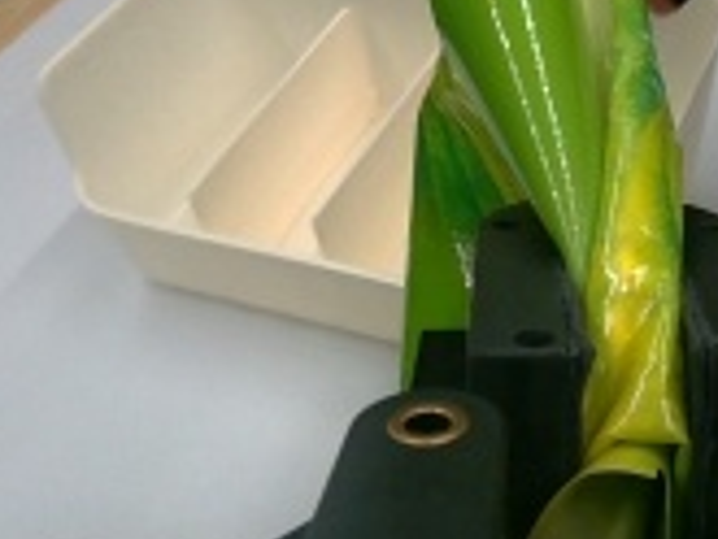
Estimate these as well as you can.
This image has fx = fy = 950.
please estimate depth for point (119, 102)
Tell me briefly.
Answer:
About 40.5 cm.
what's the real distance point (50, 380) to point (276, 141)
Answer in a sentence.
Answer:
I'd say 12.9 cm.
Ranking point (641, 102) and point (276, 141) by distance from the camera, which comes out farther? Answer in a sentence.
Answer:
The more distant is point (276, 141).
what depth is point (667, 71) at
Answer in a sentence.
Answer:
Point (667, 71) sits about 36.9 cm away.
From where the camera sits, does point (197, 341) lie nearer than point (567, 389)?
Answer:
no
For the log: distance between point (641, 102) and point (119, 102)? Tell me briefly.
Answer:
Somewhere around 33.2 cm.
